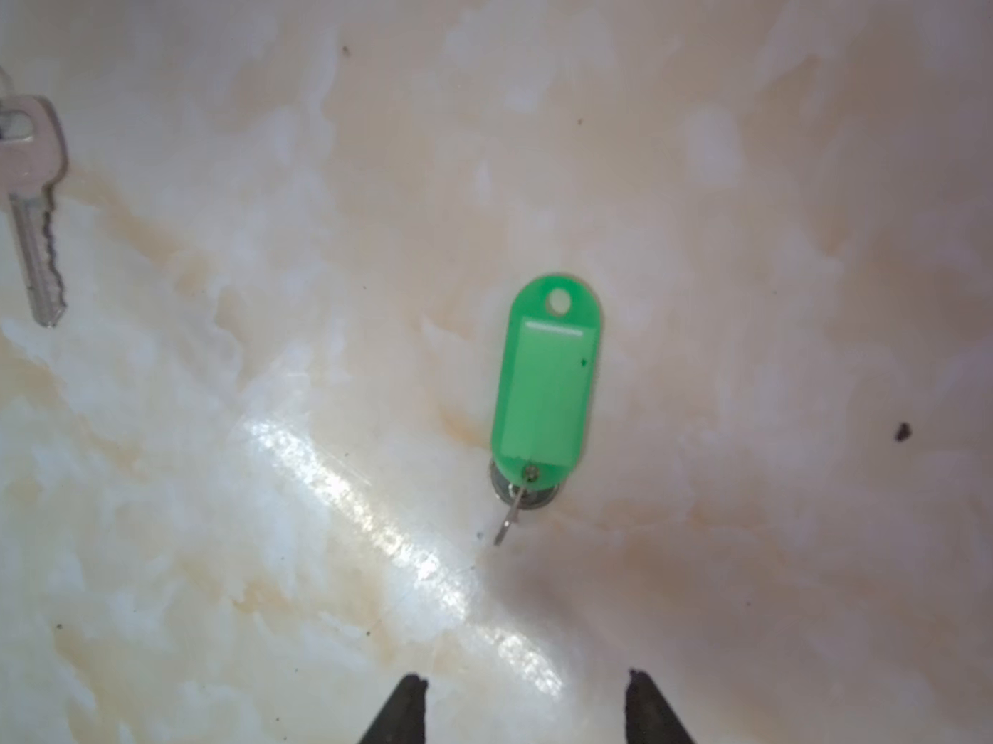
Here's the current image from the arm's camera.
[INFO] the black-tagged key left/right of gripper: left
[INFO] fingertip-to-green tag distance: 2.6 inches
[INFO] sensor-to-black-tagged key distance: 4.9 inches
